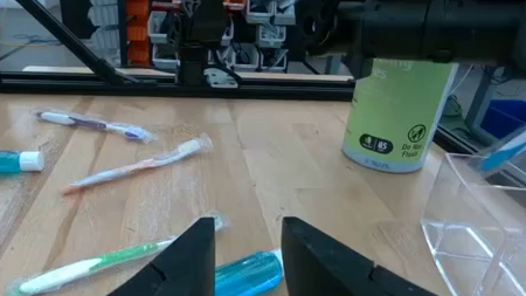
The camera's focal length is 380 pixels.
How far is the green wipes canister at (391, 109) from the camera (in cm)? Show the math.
Actual size ≈ 9.9 cm
Endpoints: (353, 99), (436, 122)
Apparent size = √((436 - 353)² + (122 - 99)²) = 86 px
Depth = focal length × actual size / apparent size = 380 × 9.9 / 86 = 43.7 cm
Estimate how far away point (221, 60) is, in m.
0.69
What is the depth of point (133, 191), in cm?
41.3
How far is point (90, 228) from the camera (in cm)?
35.3
